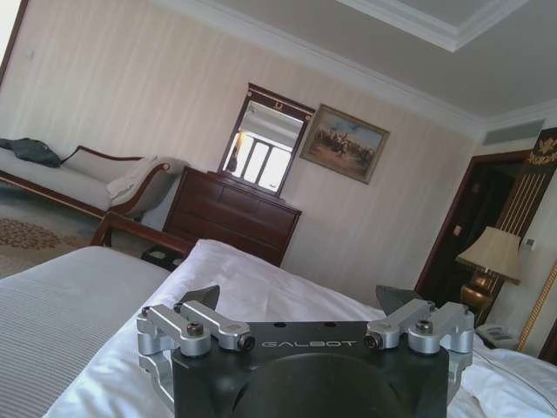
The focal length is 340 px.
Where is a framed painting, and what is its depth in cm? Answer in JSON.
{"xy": [345, 144], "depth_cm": 367.1}
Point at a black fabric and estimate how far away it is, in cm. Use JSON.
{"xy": [30, 150], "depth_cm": 304.7}
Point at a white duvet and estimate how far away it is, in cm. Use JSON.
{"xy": [258, 291], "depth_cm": 127.0}
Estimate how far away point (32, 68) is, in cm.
344.5
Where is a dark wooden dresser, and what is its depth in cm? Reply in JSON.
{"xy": [218, 208], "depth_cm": 321.6}
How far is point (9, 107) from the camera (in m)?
3.46
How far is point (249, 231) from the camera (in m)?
3.25
